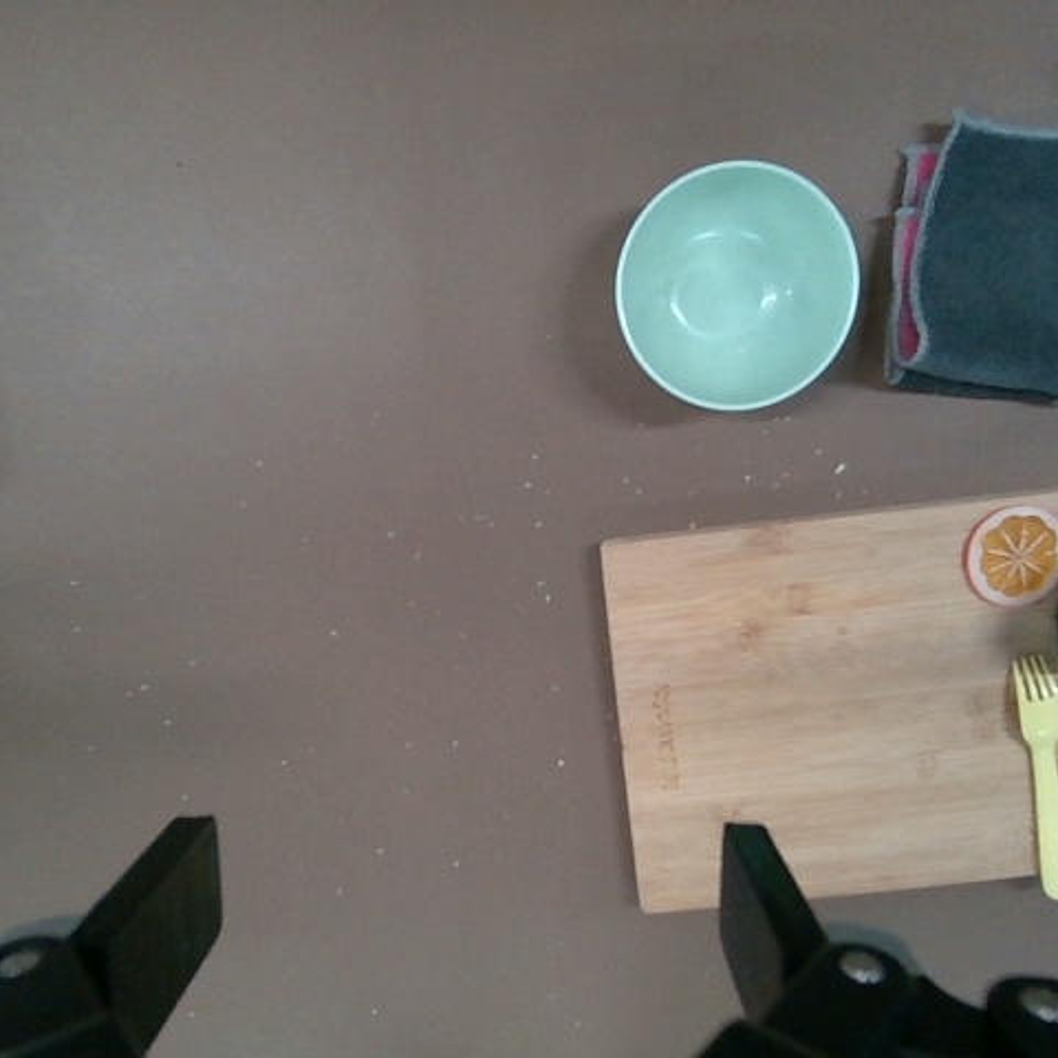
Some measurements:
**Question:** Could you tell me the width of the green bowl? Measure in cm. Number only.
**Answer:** 11.9

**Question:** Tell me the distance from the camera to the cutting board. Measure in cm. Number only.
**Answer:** 49.7

